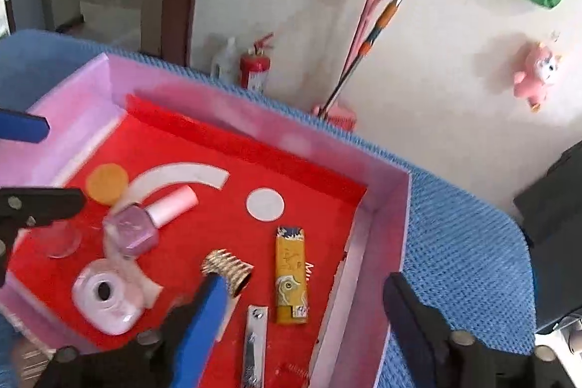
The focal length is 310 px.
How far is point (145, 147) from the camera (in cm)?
25.7
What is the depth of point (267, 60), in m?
1.131
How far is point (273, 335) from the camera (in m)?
0.198
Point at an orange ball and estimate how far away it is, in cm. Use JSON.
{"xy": [106, 183], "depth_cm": 21.1}
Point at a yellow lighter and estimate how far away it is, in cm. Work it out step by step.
Position in the image: (291, 275)
Edges: (275, 276), (306, 275)
Apparent span = sqrt((306 - 275)**2 + (276 - 275)**2) = 31 px
True span ~ 2.3 cm
Depth = focal length * true span / apparent span = 310 * 2.3 / 31 = 23.0 cm
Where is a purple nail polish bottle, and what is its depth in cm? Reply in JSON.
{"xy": [144, 220], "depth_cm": 20.0}
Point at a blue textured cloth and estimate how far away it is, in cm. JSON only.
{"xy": [463, 223], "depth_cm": 31.9}
